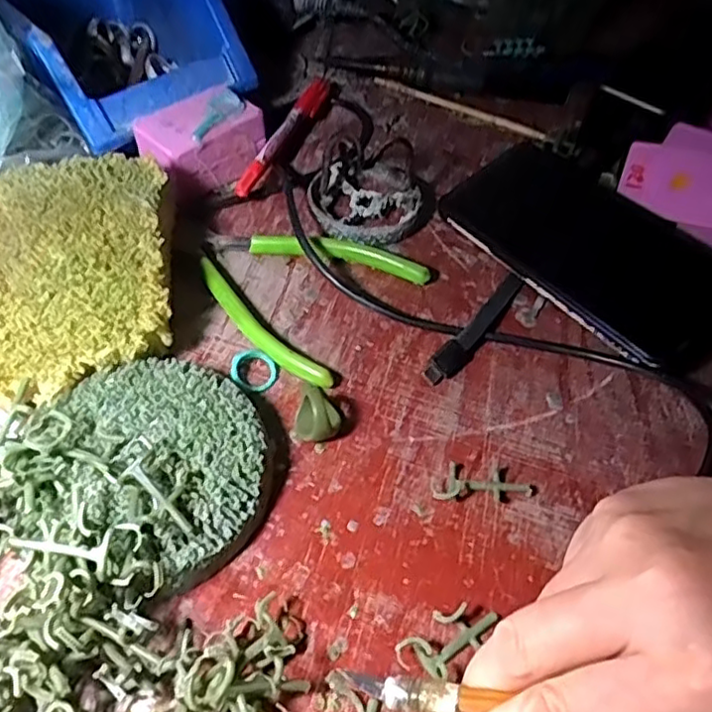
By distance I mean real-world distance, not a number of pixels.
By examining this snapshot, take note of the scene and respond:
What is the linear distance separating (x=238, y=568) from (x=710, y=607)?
0.548 ft

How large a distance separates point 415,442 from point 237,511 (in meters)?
0.087

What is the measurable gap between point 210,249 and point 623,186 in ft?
0.810

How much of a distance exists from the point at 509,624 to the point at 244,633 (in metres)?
0.102

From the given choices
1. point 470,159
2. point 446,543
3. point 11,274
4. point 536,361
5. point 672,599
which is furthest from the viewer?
point 470,159

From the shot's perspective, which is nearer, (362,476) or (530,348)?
(362,476)

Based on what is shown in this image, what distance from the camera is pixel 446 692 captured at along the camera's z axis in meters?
0.201

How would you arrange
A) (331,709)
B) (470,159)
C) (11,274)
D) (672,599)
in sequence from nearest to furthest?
(672,599) < (331,709) < (11,274) < (470,159)

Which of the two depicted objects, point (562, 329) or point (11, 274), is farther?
point (562, 329)

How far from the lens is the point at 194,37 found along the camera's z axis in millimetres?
443

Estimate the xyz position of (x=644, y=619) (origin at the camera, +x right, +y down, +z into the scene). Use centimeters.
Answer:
(7.7, 7.1, 17.4)

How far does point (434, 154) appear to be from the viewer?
1.445 ft

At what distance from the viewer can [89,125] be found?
1.246 ft

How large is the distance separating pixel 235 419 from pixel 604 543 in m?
0.154

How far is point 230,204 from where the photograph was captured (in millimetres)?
399

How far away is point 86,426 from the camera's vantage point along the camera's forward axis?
0.271m

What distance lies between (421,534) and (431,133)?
29.5 cm

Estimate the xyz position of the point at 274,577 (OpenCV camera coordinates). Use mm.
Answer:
(-32, 88, 258)

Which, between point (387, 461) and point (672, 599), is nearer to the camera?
point (672, 599)

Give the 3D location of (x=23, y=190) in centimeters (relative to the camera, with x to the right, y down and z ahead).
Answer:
(-16.7, -8.3, 32.6)

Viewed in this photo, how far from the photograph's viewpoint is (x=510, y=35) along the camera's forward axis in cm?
51.8

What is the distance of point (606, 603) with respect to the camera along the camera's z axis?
182 millimetres

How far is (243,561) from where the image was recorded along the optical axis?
0.261m
